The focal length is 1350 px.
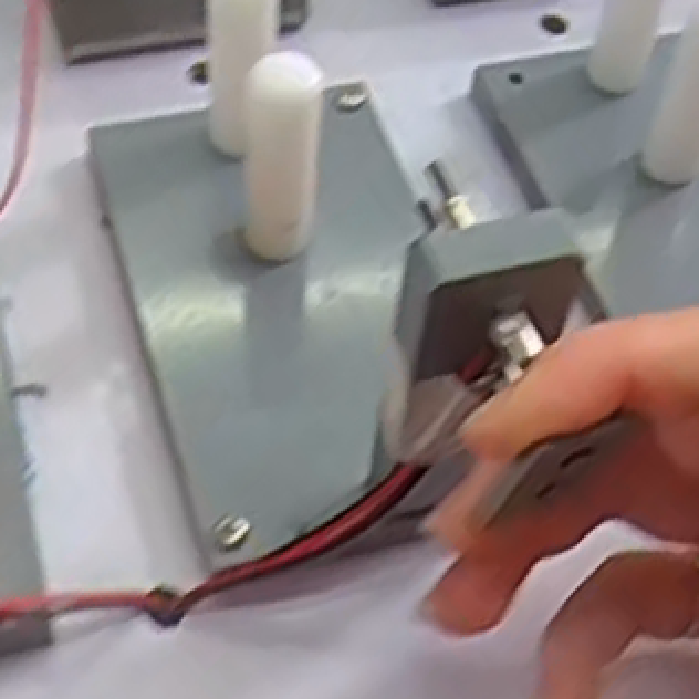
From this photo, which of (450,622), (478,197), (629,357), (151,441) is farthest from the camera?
(478,197)

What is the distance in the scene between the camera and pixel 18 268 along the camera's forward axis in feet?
0.996

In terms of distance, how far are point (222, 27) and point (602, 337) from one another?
0.454 feet

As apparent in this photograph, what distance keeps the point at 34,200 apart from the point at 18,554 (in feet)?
0.298

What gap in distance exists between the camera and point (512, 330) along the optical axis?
8.24 inches

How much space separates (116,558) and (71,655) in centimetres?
2.0

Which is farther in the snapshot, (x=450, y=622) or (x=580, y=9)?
(x=580, y=9)

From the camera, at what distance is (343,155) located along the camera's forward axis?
330mm

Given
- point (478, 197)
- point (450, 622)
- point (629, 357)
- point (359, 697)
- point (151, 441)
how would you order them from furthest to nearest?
point (478, 197), point (151, 441), point (359, 697), point (450, 622), point (629, 357)

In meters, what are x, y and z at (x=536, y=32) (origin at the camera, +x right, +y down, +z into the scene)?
(0.051, -0.087, 0.365)

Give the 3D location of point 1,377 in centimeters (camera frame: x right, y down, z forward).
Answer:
(-7.3, 0.6, 28.5)

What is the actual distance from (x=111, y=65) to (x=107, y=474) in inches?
4.59

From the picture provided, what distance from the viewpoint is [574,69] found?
0.343 metres

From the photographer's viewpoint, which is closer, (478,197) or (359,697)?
(359,697)

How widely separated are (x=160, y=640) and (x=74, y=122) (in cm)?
13.4

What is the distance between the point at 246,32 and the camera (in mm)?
290

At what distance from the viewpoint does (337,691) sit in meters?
0.253

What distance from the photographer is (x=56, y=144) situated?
1.061 ft

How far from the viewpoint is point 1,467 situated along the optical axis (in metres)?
0.274

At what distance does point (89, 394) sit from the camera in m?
0.285

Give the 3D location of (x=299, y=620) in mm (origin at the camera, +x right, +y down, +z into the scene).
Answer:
(-9, 51, 260)

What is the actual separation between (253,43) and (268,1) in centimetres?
1.0

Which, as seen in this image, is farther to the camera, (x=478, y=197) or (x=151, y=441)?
(x=478, y=197)
